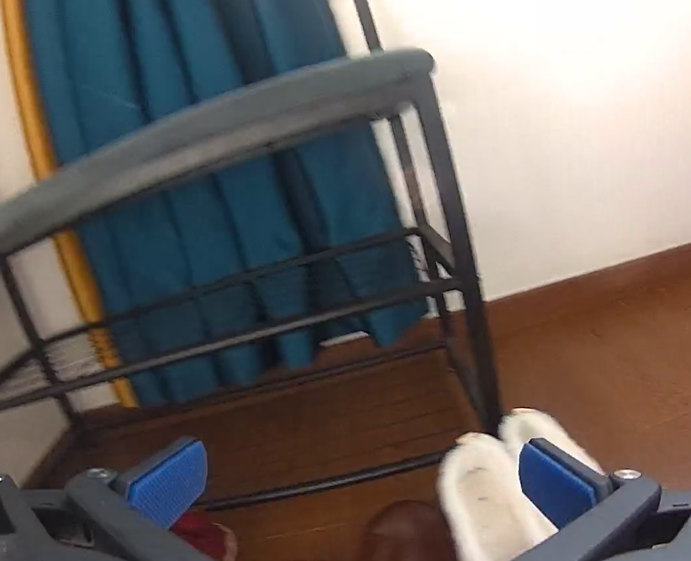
distance from camera to the surface at (241, 451)? A rough figure will do. Reply in plain English.
Answer:
The surface at (241, 451) sits 708 mm from the camera.
Which one is deeper in the image, the surface at (81, 342) or the surface at (44, 36)? Reply in plain English.
Answer:
Of the surface at (44, 36) and the surface at (81, 342), the more distant from the viewpoint is the surface at (81, 342).
depth from camera for the surface at (322, 528)
A rough figure will do. Reply in plain English.
Answer:
As far as I can tell, the surface at (322, 528) is 510 mm from the camera.
